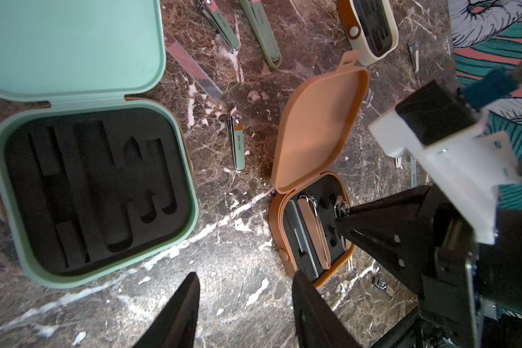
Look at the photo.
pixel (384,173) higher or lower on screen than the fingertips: Higher.
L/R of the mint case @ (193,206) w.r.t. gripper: Left.
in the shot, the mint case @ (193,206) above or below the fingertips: Above.
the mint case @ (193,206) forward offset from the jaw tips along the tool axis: 3 in.
